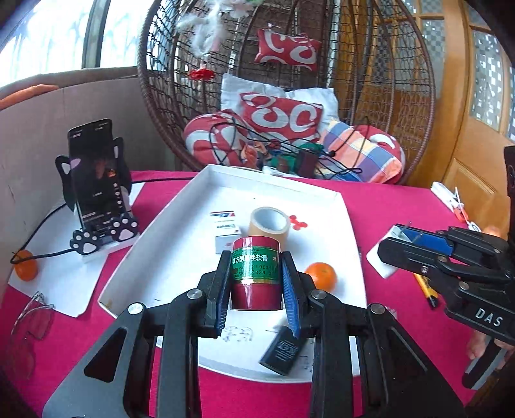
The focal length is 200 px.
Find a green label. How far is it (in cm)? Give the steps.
Position in the image: (255, 265)
Opposite edges: (232, 264), (278, 265)
Size in pixels = √((278 - 232)² + (265 - 264)²) = 46 px
Actual size ≈ 2.5 cm
Distance from the camera = focal length · actual size / size in pixels = 200 · 2.5 / 46 = 10.9 cm
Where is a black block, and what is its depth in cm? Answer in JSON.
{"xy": [283, 350], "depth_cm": 13.8}
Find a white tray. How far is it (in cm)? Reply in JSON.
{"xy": [180, 206], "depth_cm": 27.7}
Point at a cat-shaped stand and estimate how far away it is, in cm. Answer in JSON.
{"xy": [97, 180], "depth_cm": 19.9}
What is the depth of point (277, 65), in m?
0.807
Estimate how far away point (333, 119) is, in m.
0.803
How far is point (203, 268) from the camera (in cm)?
22.3
